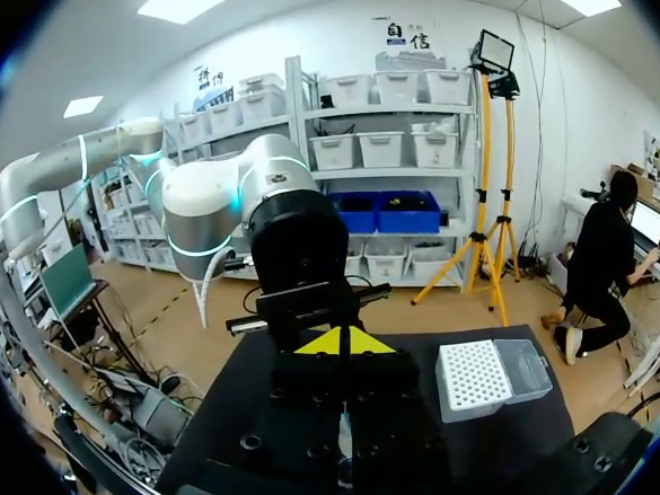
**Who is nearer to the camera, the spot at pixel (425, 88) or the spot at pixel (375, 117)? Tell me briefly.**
The closer one is the spot at pixel (425, 88).

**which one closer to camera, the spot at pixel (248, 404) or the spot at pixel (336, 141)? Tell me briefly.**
The spot at pixel (248, 404), by the look of it.

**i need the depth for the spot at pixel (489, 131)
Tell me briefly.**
It's 1.03 metres away.

